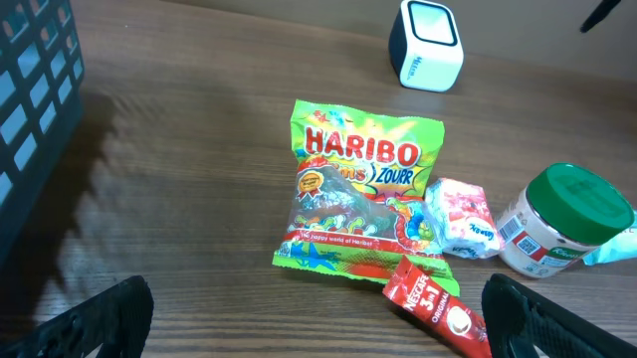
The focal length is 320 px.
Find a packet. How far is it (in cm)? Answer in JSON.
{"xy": [412, 289], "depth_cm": 22.7}
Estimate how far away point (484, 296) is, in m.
0.09
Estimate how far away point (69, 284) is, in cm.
20.6
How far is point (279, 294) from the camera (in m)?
0.23
